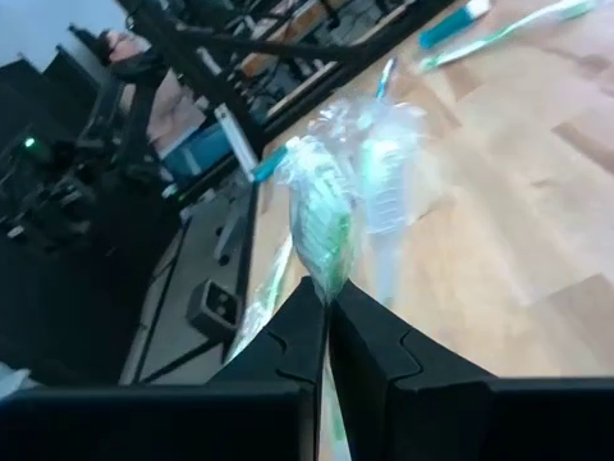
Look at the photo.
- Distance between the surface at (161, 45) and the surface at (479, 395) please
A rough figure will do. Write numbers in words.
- seven hundred forty-one millimetres
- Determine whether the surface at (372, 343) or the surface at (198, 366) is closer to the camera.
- the surface at (372, 343)
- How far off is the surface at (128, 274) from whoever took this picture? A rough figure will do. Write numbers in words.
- two thousand nine hundred sixty-three millimetres
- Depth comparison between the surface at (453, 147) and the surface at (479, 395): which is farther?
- the surface at (453, 147)
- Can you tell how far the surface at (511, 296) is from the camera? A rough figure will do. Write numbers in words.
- two hundred fifty-five millimetres
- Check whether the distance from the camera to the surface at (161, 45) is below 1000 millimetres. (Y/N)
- Y
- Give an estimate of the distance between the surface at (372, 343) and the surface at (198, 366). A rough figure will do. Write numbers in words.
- two thousand one hundred nineteen millimetres
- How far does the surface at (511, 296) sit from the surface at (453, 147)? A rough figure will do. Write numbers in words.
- one hundred eighty-one millimetres
